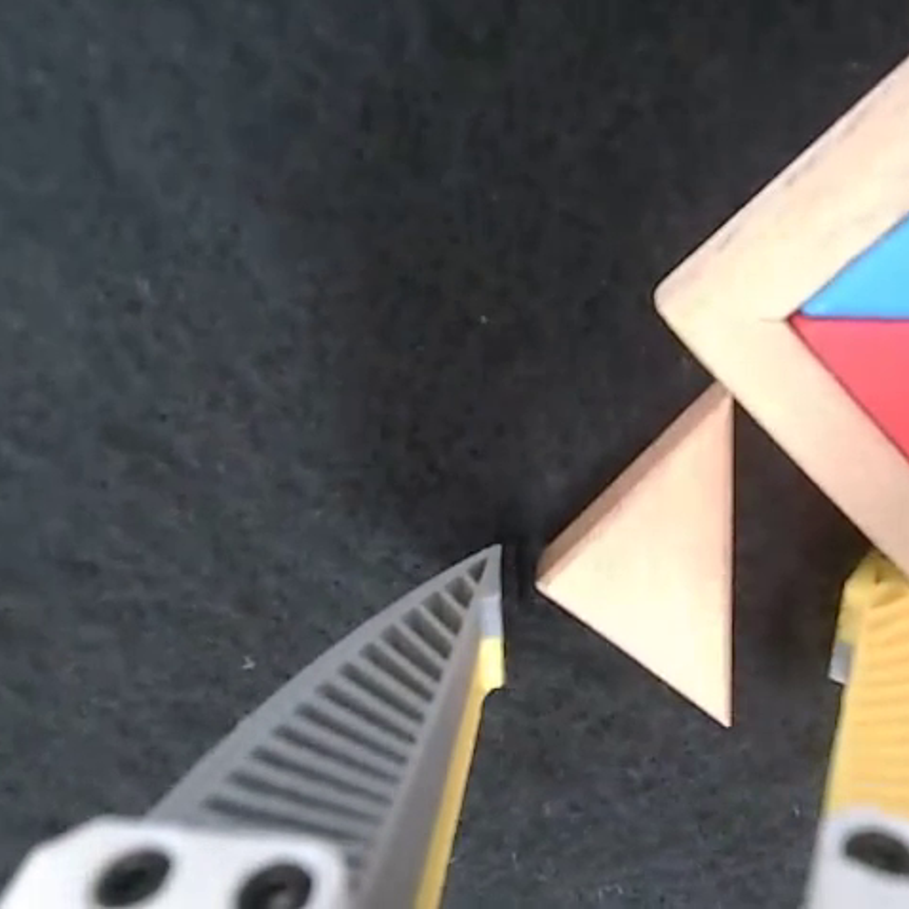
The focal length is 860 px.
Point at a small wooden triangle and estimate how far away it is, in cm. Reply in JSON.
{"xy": [662, 569], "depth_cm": 11.0}
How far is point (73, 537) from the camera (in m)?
0.113
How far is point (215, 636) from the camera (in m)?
0.120
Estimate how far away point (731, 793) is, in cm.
12.9
